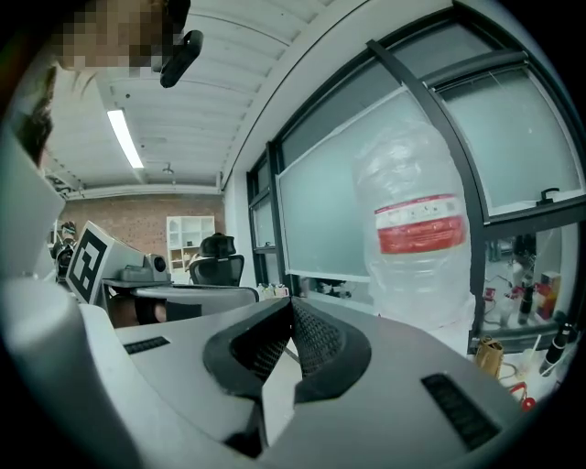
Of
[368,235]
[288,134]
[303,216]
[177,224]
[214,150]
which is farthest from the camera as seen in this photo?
[177,224]

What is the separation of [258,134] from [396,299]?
2075mm

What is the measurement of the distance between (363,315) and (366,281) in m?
0.983

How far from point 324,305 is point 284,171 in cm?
169.5

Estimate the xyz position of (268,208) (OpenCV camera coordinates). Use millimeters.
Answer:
(-355, -332, 1957)

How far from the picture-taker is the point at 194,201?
276.8 cm

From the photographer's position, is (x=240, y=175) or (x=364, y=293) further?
(x=240, y=175)

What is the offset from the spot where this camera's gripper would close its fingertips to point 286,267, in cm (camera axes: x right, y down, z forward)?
(-8.0, 38.2, 153.4)

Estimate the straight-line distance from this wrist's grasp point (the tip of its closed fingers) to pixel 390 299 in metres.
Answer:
0.284

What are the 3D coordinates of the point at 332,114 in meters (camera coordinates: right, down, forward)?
(0.358, -1.053, 1.003)

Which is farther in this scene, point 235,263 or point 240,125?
point 240,125

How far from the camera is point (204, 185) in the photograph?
277.0 centimetres

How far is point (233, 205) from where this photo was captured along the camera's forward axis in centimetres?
235.7

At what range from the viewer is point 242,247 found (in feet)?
7.526

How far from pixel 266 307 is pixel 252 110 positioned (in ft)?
6.701

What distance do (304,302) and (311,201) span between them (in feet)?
4.014

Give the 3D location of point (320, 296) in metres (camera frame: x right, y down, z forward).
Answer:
(0.289, 0.704, 1.396)

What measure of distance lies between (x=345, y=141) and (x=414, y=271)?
105.9 cm

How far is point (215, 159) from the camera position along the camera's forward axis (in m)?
2.282

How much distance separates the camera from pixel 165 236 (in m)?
2.211

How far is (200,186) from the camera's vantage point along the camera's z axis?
2.649 m

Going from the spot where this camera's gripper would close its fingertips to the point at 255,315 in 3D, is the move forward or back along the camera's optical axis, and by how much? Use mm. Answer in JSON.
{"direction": "back", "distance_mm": 29}

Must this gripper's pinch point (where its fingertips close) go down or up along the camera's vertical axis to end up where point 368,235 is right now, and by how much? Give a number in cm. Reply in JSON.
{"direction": "up", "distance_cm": 4.2}

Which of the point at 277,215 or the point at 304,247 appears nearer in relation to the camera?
the point at 304,247

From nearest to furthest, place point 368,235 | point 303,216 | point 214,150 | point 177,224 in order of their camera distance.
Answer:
point 368,235 → point 303,216 → point 214,150 → point 177,224

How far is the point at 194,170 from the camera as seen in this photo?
240.5cm

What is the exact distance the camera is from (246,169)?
2460 mm
